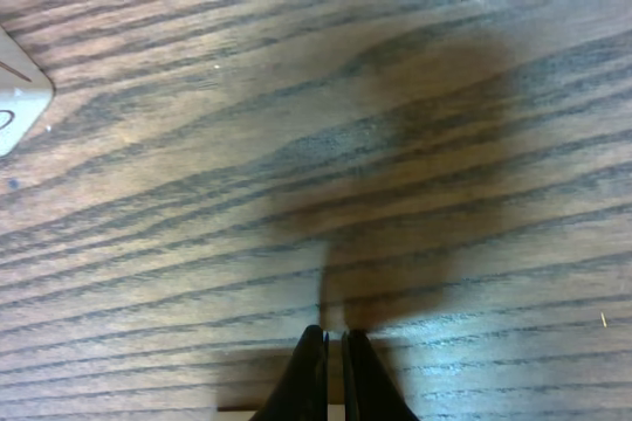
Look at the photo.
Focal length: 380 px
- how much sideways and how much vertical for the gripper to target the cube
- left by 7.5 centimetres and up by 6.0 centimetres
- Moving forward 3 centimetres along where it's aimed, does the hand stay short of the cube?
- nope
